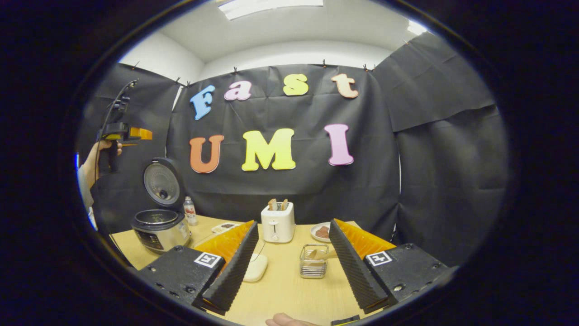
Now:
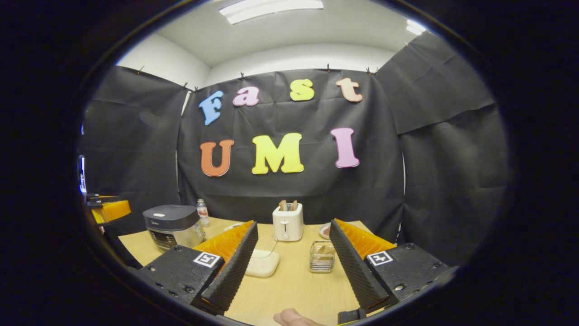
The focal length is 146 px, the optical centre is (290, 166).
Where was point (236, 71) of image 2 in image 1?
[230, 66]
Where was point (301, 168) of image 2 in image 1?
[293, 165]
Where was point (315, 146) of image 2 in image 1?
[308, 143]
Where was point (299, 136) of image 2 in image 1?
[291, 131]
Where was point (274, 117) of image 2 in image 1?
[266, 112]
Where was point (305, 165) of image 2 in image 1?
[296, 161]
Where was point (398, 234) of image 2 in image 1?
[393, 235]
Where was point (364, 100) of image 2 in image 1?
[360, 96]
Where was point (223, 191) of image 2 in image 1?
[212, 188]
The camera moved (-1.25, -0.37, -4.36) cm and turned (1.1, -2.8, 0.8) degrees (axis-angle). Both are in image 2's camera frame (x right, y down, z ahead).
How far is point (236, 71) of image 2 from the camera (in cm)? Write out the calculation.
Match in image 1: (230, 66)
Lens distortion: too large to triangulate
Depth ~ 139.2 cm
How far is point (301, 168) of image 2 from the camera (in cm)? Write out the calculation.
Match in image 1: (293, 165)
Lens distortion: small
With the camera's turn undone = (293, 165) rotated by (-1.1, 2.8, -0.8) degrees = (300, 168)
Parallax in x = 300 - 301 = -1 px, too small to triangulate
Depth ~ 98.3 cm
